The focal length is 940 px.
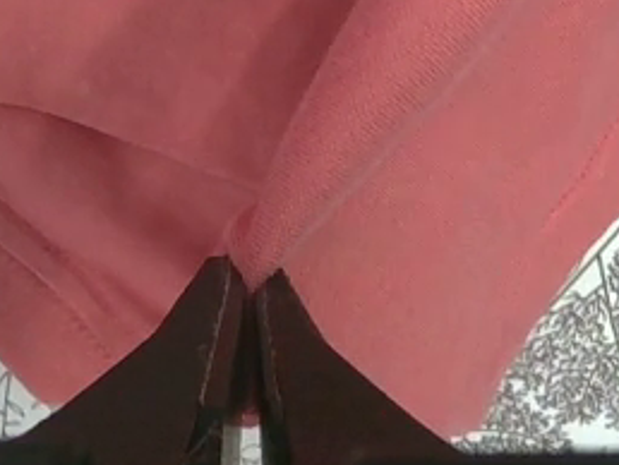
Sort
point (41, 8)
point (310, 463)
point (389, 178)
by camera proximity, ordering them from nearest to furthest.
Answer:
point (310, 463) < point (41, 8) < point (389, 178)

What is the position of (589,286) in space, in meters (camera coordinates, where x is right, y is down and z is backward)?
(0.069, 0.013, -0.241)

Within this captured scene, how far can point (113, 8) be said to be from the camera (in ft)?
0.595

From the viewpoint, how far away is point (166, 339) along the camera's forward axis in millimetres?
107

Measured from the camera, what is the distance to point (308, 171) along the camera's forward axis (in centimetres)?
15.4

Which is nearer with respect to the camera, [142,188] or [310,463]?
[310,463]

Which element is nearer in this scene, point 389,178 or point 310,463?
point 310,463

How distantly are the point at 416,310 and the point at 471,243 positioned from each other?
0.020m

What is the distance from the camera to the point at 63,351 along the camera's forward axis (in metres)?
0.214

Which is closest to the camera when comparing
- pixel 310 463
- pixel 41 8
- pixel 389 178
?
pixel 310 463

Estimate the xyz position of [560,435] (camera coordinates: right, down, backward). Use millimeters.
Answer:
(68, 55, -264)

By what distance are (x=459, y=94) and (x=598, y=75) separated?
0.032 meters

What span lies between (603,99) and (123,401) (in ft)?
0.494

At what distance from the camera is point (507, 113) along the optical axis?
0.201 m

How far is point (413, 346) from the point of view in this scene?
22.7 centimetres

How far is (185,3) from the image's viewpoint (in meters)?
0.183

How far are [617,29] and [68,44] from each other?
0.372ft

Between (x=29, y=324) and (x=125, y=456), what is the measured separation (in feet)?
0.473

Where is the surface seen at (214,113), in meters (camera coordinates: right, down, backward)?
(-0.020, -0.025, -0.192)

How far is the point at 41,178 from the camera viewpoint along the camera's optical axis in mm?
194

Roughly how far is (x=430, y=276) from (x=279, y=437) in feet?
0.461

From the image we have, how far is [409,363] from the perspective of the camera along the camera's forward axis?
0.230 m
